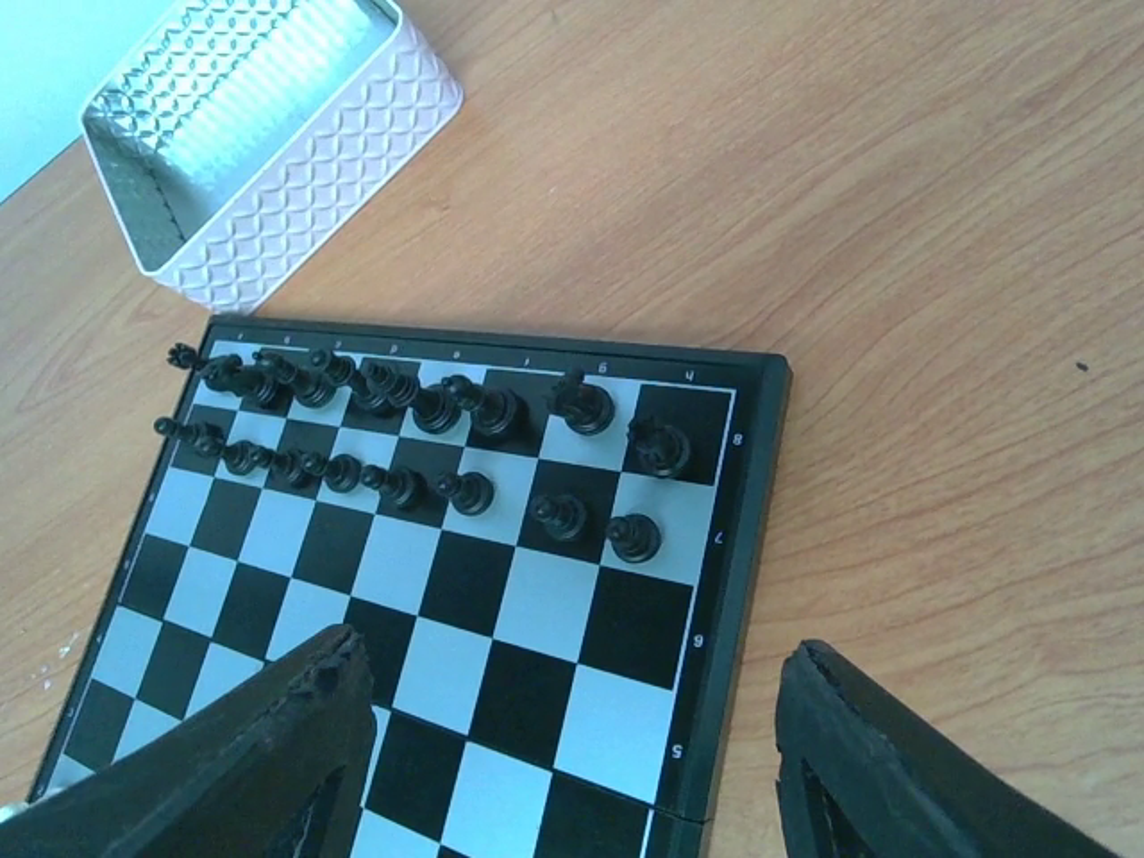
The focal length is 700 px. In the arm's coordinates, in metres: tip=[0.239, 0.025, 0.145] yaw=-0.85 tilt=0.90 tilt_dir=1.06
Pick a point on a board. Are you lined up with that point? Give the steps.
Board: pixel (555, 678)
Going straight down, the gripper lands at: (756, 670)
Error right in the picture: about -0.060 m
Error up in the picture: about -0.002 m
Picture right, in the arm's axes = (cos(yaw), sin(yaw)) = (cos(-0.85), sin(-0.85)) = (0.660, -0.751)
Picture up, in the arm's axes = (-sin(yaw), cos(yaw)) = (0.751, 0.660)
Move = error right * picture right + error up * picture up = -0.060 * (0.660, -0.751) + (-0.002) * (0.751, 0.660) = (-0.041, 0.044) m
New position = tip + move = (0.239, 0.025) + (-0.041, 0.044) = (0.198, 0.069) m
Length of the move = sqrt((-0.041)^2 + 0.044^2) = 0.060 m
Lined up (within 0.02 m)? 0.060 >= 0.02, so no
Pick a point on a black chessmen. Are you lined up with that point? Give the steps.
Black chessmen: pixel (471, 492)
Going straight down, the gripper lands at: (756, 670)
Error right in the picture: about -0.088 m
Error up in the picture: about 0.059 m
Picture right, in the arm's axes = (cos(yaw), sin(yaw)) = (cos(-0.85), sin(-0.85)) = (0.660, -0.751)
Picture up, in the arm's axes = (-sin(yaw), cos(yaw)) = (0.751, 0.660)
Move = error right * picture right + error up * picture up = -0.088 * (0.660, -0.751) + 0.059 * (0.751, 0.660) = (-0.014, 0.105) m
New position = tip + move = (0.239, 0.025) + (-0.014, 0.105) = (0.225, 0.130) m
Length of the move = sqrt((-0.014)^2 + 0.105^2) = 0.106 m
Lined up (within 0.02 m)? 0.106 >= 0.02, so no
